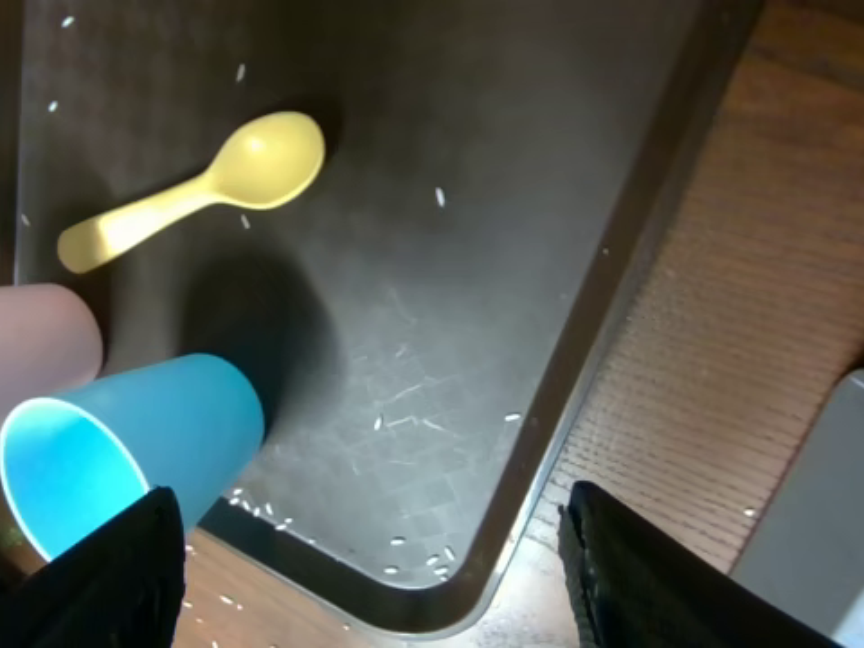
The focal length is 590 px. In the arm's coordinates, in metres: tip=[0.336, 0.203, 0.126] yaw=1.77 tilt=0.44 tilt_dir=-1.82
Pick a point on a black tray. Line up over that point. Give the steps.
Black tray: pixel (405, 312)
Spot straight below the gripper: (504, 335)
Gap right in the picture: about -0.038 m
Gap up in the picture: about 0.005 m
Picture right, in the arm's axes = (cos(yaw), sin(yaw)) = (cos(1.77), sin(1.77)) = (-0.198, 0.980)
Picture up, in the arm's axes = (-sin(yaw), cos(yaw)) = (-0.980, -0.198)
Move = gap right * picture right + gap up * picture up = -0.038 * (-0.198, 0.980) + 0.005 * (-0.980, -0.198) = (0.003, -0.038) m
Goal = tip + move = (0.336, 0.203) + (0.003, -0.038) = (0.339, 0.165) m
Length of the move = sqrt(0.003^2 + (-0.038)^2) = 0.038 m
Lined up already (within 0.02 m)? 0.038 >= 0.02, so no
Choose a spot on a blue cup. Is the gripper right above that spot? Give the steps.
Blue cup: pixel (153, 429)
Spot straight below the gripper: (504, 335)
Gap right in the picture: about -0.109 m
Gap up in the picture: about -0.031 m
Picture right, in the arm's axes = (cos(yaw), sin(yaw)) = (cos(1.77), sin(1.77)) = (-0.198, 0.980)
Picture up, in the arm's axes = (-sin(yaw), cos(yaw)) = (-0.980, -0.198)
Move = gap right * picture right + gap up * picture up = -0.109 * (-0.198, 0.980) + (-0.031) * (-0.980, -0.198) = (0.052, -0.101) m
Goal = tip + move = (0.336, 0.203) + (0.052, -0.101) = (0.388, 0.102) m
Length of the move = sqrt(0.052^2 + (-0.101)^2) = 0.114 m
Lined up (within 0.02 m)? 0.114 >= 0.02, so no
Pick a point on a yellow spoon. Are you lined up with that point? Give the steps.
Yellow spoon: pixel (261, 171)
Spot straight below the gripper: (504, 335)
Gap right in the picture: about -0.094 m
Gap up in the picture: about 0.058 m
Picture right, in the arm's axes = (cos(yaw), sin(yaw)) = (cos(1.77), sin(1.77)) = (-0.198, 0.980)
Picture up, in the arm's axes = (-sin(yaw), cos(yaw)) = (-0.980, -0.198)
Move = gap right * picture right + gap up * picture up = -0.094 * (-0.198, 0.980) + 0.058 * (-0.980, -0.198) = (-0.038, -0.104) m
Goal = tip + move = (0.336, 0.203) + (-0.038, -0.104) = (0.298, 0.099) m
Length of the move = sqrt((-0.038)^2 + (-0.104)^2) = 0.111 m
Lined up (within 0.02 m)? 0.111 >= 0.02, so no
